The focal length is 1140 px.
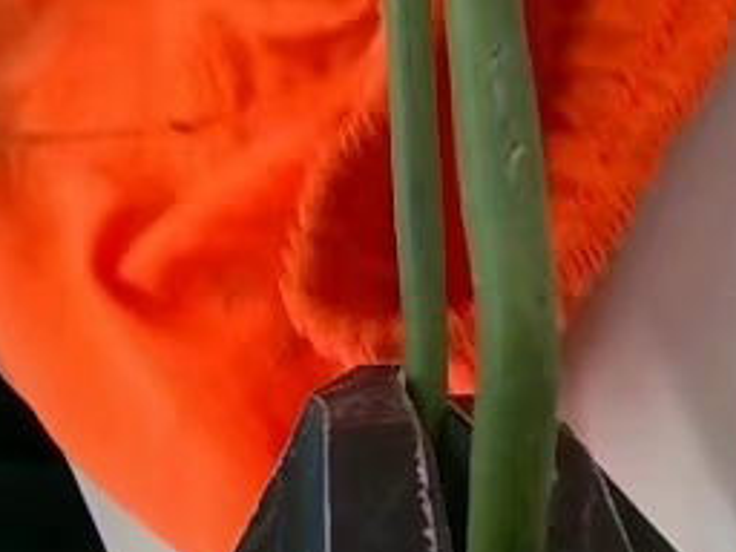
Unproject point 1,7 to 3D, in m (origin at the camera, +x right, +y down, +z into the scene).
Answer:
(-0.085, -0.062, 0.265)

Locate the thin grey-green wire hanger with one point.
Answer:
(472,116)

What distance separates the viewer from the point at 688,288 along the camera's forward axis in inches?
4.71

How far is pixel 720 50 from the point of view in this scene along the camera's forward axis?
0.114 metres

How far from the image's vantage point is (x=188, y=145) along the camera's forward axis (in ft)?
0.637

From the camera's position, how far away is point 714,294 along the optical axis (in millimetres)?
118

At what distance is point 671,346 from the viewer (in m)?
0.122

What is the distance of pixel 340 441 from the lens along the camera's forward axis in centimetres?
7.6

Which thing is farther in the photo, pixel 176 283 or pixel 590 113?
pixel 176 283

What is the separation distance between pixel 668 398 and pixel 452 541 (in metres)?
0.058

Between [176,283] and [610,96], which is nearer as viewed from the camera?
[610,96]

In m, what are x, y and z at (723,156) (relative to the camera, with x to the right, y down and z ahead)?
(0.036, -0.012, 0.116)

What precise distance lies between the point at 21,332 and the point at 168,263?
0.067m

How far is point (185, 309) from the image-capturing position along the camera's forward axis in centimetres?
18.9

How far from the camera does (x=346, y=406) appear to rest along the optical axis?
81 millimetres

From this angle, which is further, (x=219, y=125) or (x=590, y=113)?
(x=219, y=125)

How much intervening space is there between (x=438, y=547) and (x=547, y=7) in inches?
2.81

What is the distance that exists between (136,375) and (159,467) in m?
0.016
